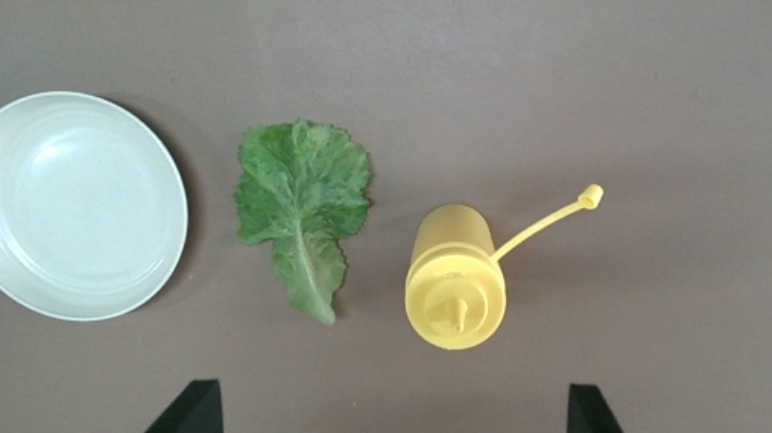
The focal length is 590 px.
(1) how far is the lettuce leaf off the gripper line vertically in the hand cam
Solution: Up 0.4 inches
(2) Align with the lettuce leaf: left or right?
(A) left
(B) right
Solution: (A) left
(3) After a 23 inches push forward along its pointing axis, is the end effector still shy of the lettuce leaf?
(A) No
(B) Yes
Solution: (A) No
